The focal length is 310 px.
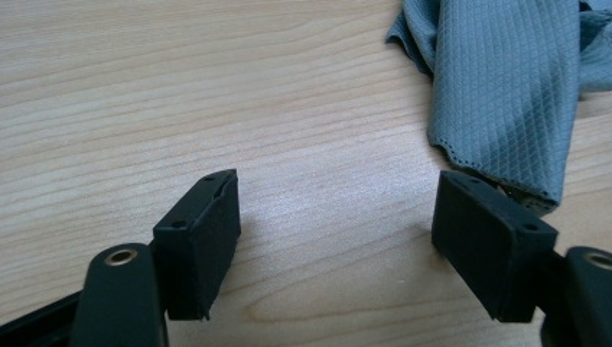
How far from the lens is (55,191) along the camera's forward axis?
0.373 feet

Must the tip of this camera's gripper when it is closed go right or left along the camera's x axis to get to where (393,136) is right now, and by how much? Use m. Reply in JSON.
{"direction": "right", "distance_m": 0.025}

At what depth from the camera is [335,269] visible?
0.100 m

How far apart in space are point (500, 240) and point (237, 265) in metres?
0.074

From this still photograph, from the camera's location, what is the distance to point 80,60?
0.488 ft

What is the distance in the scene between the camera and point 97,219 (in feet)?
0.356

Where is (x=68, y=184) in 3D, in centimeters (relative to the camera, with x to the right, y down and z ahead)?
(-8.8, 0.4, 11.5)

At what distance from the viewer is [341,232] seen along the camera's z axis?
106 millimetres

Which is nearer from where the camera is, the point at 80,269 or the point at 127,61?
the point at 80,269

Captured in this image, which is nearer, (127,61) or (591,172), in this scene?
(591,172)

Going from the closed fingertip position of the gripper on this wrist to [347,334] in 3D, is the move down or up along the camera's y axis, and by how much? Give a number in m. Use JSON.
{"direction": "down", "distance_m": 0.039}

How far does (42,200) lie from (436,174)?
0.144 metres

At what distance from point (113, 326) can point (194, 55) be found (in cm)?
13.3

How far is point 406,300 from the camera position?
0.313 ft

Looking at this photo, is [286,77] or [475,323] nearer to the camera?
[475,323]

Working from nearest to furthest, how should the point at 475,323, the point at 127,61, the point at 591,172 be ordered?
the point at 475,323 → the point at 591,172 → the point at 127,61

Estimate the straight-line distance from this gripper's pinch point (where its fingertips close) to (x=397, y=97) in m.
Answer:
0.056

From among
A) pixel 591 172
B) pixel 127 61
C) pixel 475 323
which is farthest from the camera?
pixel 127 61

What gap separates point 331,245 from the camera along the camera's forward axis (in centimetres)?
10.4

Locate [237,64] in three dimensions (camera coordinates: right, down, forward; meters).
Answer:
(-0.032, -0.051, 0.147)

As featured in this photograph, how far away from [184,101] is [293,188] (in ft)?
0.210

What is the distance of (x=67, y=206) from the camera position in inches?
4.37

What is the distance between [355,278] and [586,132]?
114 mm

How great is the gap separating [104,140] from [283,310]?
0.319 feet

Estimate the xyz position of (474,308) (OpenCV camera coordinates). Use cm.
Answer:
(5.1, 4.1, 9.4)

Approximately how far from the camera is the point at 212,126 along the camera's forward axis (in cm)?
12.9

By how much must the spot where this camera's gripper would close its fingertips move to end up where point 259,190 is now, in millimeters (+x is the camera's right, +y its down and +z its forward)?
(-27, -2, 1)
